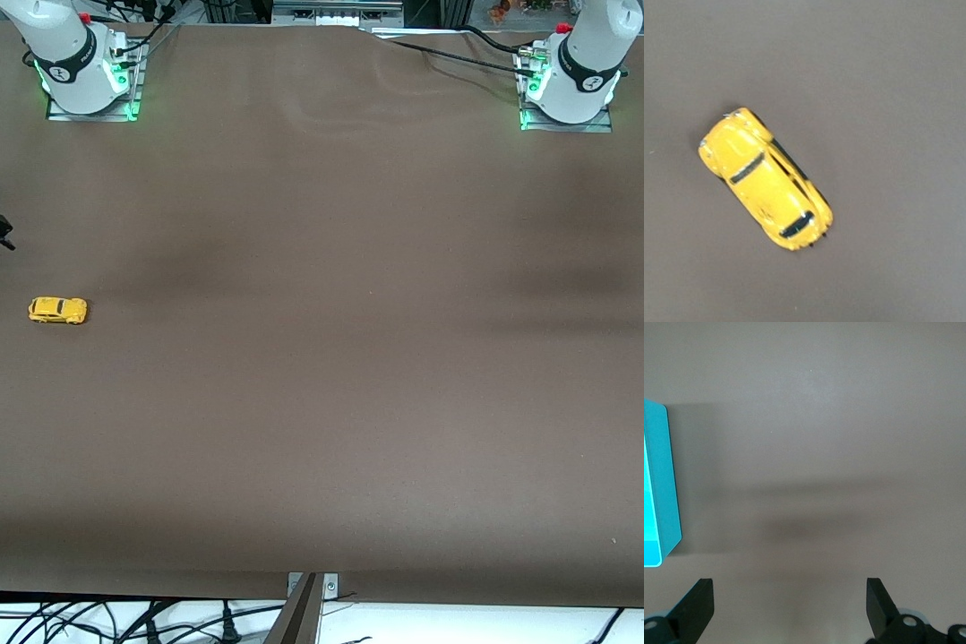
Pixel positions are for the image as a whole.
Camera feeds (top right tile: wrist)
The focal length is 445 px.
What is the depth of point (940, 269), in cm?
31.7
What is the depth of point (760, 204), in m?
0.284
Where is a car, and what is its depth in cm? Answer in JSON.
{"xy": [764, 182], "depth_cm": 28.2}
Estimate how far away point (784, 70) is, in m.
0.304
